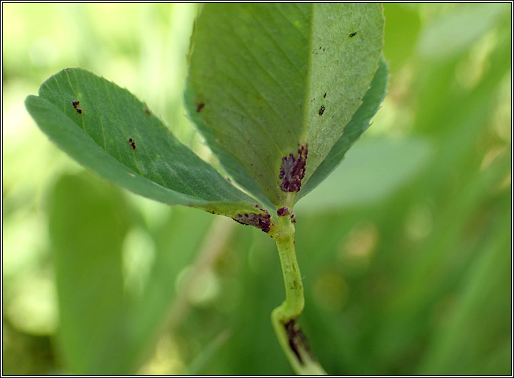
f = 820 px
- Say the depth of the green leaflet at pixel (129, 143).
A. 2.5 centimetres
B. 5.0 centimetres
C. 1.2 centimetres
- B
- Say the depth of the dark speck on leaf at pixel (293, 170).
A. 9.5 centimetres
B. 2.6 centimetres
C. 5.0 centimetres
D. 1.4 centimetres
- C
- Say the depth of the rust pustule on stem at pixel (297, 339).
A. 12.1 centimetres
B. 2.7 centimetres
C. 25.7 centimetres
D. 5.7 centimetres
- D
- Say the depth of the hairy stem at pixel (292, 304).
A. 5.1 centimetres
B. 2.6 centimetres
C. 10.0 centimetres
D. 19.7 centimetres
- A
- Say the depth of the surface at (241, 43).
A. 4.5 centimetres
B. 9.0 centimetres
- A
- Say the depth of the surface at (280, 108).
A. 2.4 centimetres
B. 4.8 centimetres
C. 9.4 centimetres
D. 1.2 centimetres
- B
